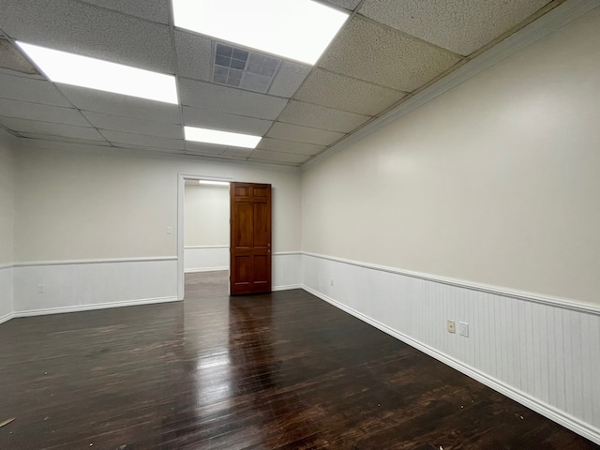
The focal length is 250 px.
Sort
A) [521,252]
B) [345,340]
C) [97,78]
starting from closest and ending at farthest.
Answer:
1. [521,252]
2. [97,78]
3. [345,340]

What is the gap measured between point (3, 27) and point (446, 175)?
3.58m

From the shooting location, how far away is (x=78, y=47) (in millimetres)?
1854

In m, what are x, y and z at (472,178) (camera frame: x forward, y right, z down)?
(2.16, 1.52, -0.41)

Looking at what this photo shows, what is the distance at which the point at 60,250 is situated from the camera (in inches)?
154

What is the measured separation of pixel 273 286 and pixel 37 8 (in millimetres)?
4743

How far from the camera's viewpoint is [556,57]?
1.65 metres

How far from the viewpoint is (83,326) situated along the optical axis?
3316 millimetres

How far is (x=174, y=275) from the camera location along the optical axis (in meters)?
4.55

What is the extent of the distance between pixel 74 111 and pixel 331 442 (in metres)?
4.10

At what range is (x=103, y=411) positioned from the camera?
5.86 feet

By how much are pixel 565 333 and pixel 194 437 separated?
8.15 feet

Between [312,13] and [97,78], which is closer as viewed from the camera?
[312,13]

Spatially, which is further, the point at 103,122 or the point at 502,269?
the point at 103,122

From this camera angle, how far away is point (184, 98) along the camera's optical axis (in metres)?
2.60

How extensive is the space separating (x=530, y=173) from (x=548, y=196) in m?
0.20

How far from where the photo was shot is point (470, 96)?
2180 mm

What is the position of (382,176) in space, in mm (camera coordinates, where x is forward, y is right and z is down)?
(3211, 1069, -629)

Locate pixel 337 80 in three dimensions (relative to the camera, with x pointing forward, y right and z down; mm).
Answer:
(2307, 356, -1356)

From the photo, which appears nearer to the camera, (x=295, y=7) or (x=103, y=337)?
(x=295, y=7)

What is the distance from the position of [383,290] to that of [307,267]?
2351 mm

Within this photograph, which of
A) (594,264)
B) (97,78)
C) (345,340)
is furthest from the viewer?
(345,340)

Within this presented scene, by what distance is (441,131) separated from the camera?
244 centimetres
